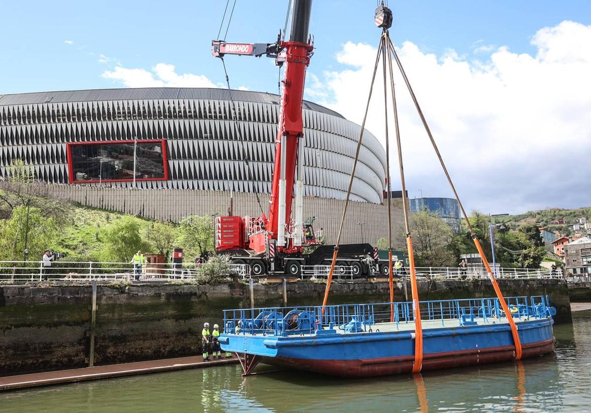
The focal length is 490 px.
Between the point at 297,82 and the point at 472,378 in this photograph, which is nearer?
the point at 472,378

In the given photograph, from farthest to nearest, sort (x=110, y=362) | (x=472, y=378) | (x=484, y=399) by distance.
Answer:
(x=110, y=362), (x=472, y=378), (x=484, y=399)

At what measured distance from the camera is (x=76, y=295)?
20156 millimetres

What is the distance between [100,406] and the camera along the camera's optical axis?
13.3 m

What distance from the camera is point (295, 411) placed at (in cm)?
1241

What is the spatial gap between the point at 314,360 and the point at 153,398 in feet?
16.3

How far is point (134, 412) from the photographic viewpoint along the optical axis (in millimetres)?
12617

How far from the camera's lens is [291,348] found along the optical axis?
15.4 m

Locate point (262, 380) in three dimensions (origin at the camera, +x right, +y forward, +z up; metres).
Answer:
(-1.12, 16.67, -5.98)

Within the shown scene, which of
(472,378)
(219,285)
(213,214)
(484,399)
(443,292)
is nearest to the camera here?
(484,399)

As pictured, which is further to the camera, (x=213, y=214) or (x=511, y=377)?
(x=213, y=214)

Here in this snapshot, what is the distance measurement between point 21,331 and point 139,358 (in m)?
4.65

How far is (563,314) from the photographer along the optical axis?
128ft

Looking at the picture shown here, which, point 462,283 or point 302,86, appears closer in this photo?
point 302,86

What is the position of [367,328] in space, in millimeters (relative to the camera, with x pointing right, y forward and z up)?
(2902, 19703, -4936)

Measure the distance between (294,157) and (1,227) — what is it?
22.4 metres

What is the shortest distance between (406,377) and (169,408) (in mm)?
7846

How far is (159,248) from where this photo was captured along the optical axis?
166 ft

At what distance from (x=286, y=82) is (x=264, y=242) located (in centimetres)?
908

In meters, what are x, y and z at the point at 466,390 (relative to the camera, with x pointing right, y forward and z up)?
(5.00, 14.23, -5.39)

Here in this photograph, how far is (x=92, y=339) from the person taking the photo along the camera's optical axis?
1991 centimetres

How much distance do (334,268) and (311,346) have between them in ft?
49.6

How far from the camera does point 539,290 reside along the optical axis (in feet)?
131
